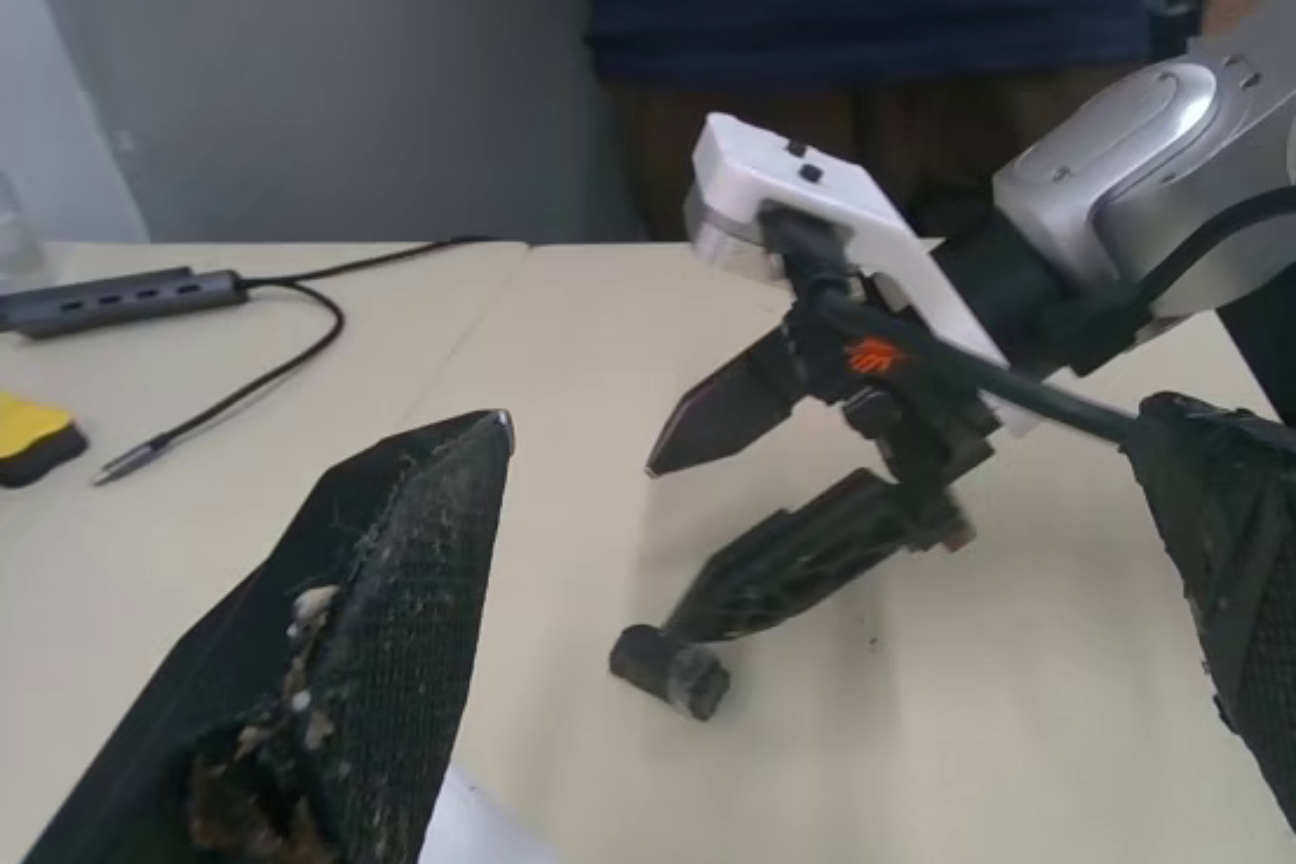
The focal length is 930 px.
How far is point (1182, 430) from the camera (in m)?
0.09
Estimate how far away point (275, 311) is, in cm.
55.1
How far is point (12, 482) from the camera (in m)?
0.41
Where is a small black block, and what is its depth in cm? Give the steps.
Pixel: (670, 670)
Edge pixels: (618, 638), (722, 696)
Size in pixels = √((722 - 618)² + (696 - 638)²) = 119 px
Physical size ≈ 3.9 cm
Depth = focal length · physical size / size in pixels = 930 · 3.9 / 119 = 30.5 cm
